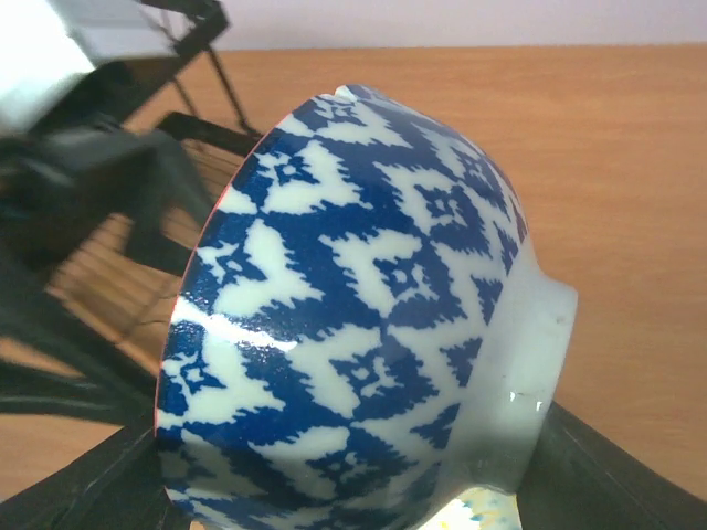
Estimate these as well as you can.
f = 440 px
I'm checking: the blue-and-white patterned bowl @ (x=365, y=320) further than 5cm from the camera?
yes

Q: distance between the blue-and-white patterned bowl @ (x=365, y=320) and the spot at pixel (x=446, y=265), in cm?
around 1.6cm

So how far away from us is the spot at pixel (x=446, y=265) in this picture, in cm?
around 6.8cm

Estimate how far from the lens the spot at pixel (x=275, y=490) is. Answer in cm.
around 6.8cm

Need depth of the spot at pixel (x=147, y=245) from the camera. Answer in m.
around 0.218m

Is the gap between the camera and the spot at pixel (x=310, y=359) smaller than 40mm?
no

